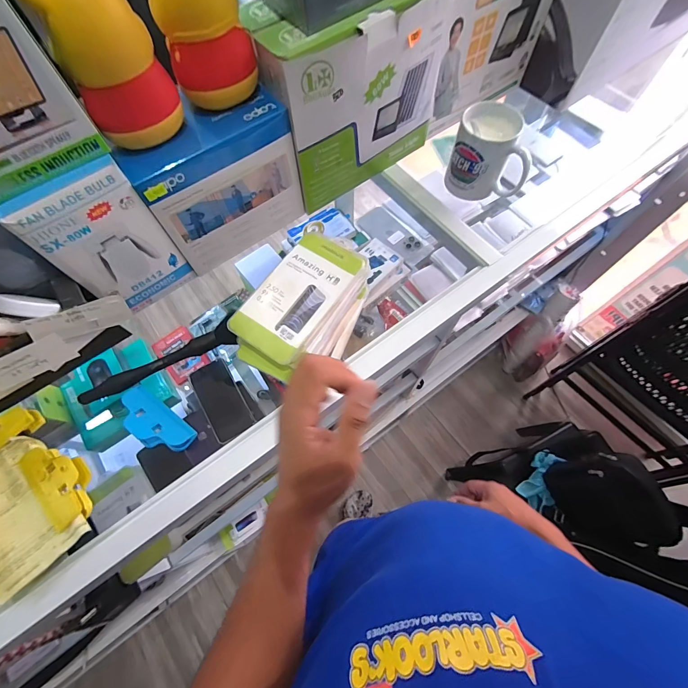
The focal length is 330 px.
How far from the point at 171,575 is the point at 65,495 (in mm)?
814

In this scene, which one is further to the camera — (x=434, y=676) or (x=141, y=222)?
(x=141, y=222)

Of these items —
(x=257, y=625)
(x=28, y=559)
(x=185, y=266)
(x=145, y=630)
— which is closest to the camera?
(x=257, y=625)

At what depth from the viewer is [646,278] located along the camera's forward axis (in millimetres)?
1120

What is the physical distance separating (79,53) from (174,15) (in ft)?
0.302

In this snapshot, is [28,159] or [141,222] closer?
[28,159]

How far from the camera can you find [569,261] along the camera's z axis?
3.874 ft

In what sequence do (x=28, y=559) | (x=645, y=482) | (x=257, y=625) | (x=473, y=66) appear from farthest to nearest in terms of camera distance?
(x=645, y=482)
(x=473, y=66)
(x=28, y=559)
(x=257, y=625)

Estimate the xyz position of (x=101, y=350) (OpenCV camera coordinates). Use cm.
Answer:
(-31.0, 0.8, 42.4)

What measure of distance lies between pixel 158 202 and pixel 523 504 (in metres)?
0.640

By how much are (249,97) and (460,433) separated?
131.8cm

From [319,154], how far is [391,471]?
46.24 inches

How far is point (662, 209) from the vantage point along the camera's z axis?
97.1 cm

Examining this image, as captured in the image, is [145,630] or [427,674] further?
[145,630]

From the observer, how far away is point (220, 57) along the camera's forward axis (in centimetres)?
33.6

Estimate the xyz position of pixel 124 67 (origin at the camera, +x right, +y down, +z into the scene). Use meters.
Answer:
(-0.192, -0.241, 0.297)

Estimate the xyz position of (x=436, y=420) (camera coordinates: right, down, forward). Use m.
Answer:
(0.386, 0.320, 1.395)

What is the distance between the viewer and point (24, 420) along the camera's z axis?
0.382 meters

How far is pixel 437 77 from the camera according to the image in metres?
0.477

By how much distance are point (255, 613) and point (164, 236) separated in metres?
0.402

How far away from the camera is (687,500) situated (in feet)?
4.074

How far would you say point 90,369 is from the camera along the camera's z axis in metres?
0.602

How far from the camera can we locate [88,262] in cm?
36.2
